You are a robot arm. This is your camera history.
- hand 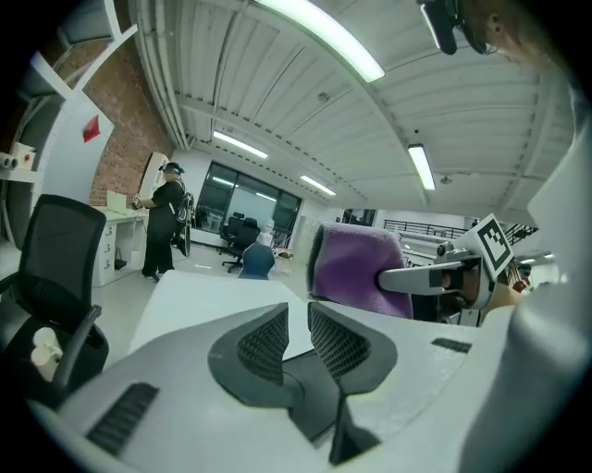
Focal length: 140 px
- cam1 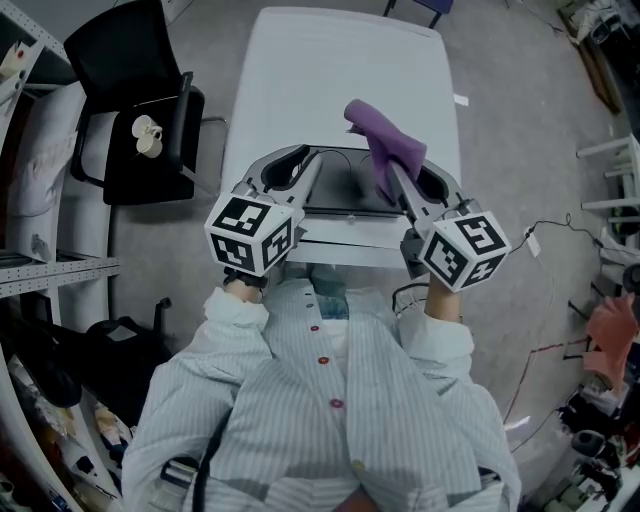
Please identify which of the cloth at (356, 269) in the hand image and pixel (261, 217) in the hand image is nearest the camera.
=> cloth at (356, 269) in the hand image
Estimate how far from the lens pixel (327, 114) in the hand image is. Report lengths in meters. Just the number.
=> 1.70
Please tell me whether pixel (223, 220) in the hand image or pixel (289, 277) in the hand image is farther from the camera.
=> pixel (223, 220) in the hand image
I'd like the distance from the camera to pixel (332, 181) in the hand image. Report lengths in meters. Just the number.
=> 3.65
